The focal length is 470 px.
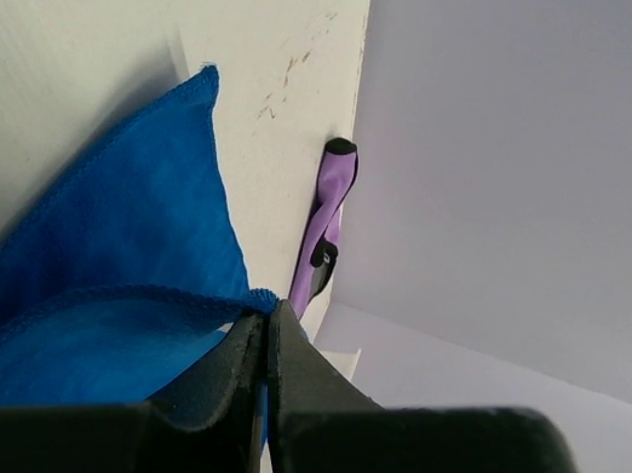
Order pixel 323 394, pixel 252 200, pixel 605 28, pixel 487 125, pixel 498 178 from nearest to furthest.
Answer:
pixel 323 394 → pixel 252 200 → pixel 605 28 → pixel 487 125 → pixel 498 178

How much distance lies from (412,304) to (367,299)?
0.106 m

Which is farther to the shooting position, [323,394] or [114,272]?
[114,272]

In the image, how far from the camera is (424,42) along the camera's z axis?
562mm

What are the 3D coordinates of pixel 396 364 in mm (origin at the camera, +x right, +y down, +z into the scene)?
(185, 295, 1101)

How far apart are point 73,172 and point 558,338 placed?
0.986m

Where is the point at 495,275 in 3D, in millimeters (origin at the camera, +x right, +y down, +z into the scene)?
(322, 69, 859)

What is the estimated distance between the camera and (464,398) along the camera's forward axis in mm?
1062

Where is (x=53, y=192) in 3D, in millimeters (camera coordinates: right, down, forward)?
(-89, -15, 156)

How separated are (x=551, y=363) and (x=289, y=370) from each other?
1094 mm

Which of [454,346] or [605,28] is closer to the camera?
[605,28]

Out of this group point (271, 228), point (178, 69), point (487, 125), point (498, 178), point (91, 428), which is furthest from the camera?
point (498, 178)

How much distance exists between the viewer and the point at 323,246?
0.623m

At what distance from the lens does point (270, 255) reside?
46.5 centimetres

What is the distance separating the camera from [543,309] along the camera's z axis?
0.887 metres

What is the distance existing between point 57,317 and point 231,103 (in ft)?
0.523

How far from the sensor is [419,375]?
1.090 meters

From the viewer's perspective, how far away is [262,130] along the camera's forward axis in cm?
33.3

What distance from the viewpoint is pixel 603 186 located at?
63.1 cm

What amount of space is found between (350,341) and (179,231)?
922mm

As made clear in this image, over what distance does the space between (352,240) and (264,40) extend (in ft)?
2.176

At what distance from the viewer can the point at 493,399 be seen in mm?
1060

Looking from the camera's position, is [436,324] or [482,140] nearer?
[482,140]
